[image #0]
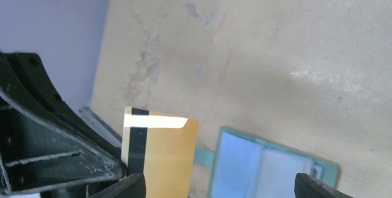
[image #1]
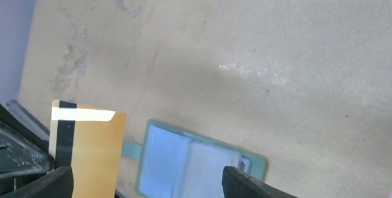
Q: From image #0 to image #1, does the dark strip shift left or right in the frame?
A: left
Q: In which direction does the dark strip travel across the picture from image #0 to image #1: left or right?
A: left
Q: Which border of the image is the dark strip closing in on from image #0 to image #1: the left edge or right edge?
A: left edge
